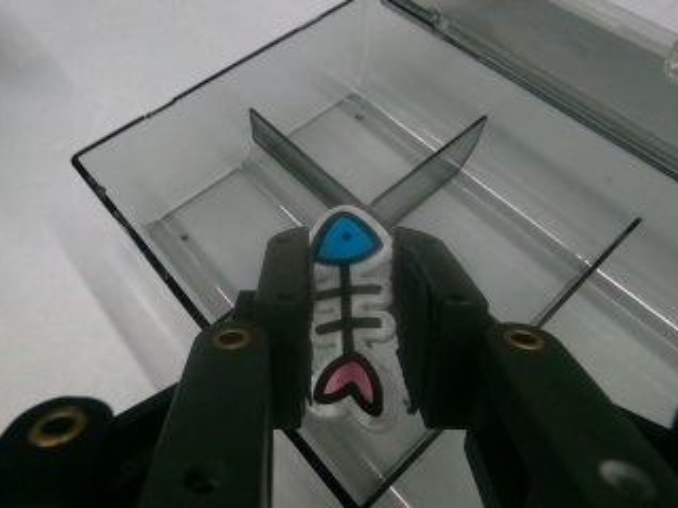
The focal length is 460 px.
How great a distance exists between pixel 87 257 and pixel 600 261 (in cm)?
17.9

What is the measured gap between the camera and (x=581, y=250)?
0.164 m

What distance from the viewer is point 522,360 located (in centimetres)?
6.6

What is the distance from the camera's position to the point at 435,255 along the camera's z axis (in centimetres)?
8.8

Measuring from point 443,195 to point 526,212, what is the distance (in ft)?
0.099

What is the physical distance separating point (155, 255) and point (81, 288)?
2.8cm

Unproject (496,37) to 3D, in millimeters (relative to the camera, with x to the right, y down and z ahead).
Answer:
(76, -105, 226)

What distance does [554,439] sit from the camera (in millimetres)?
52

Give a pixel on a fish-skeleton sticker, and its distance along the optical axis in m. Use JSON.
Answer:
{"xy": [348, 312], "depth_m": 0.088}

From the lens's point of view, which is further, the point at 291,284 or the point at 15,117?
the point at 15,117

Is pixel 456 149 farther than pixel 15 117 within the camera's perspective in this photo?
No

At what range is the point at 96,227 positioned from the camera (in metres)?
0.169

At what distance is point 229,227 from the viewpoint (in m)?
0.170

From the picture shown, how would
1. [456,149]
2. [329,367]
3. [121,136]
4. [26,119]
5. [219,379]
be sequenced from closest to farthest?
[219,379]
[329,367]
[121,136]
[456,149]
[26,119]

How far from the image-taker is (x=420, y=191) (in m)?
0.165

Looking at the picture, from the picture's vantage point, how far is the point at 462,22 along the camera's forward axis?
0.231 meters

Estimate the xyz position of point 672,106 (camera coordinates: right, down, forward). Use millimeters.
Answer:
(142, -63, 202)
